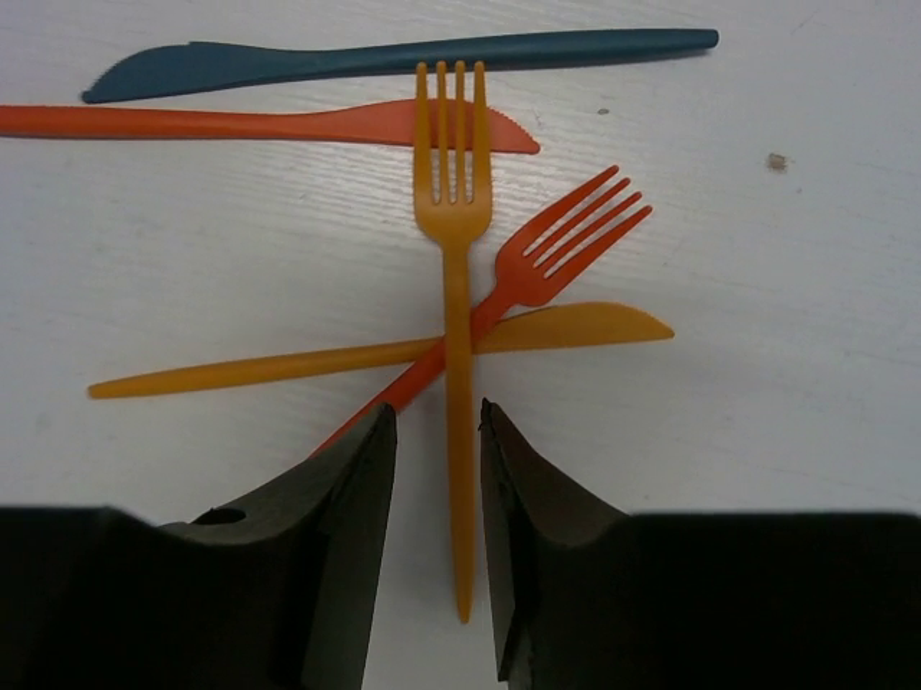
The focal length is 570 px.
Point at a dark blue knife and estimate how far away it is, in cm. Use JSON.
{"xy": [405, 61], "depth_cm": 16.5}
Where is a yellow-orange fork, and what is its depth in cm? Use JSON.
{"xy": [455, 222], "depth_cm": 16.8}
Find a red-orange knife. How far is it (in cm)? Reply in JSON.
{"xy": [261, 121], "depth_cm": 16.8}
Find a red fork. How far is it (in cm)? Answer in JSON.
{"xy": [569, 237], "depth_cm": 17.5}
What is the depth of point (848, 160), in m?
0.170
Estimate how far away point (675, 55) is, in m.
0.165
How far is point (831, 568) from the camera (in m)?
0.031
